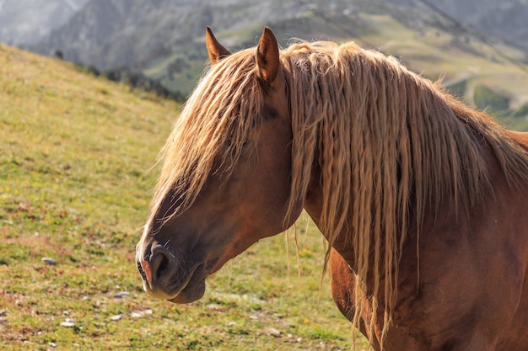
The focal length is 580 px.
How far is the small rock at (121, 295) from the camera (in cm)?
693.4
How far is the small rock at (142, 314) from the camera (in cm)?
652.3
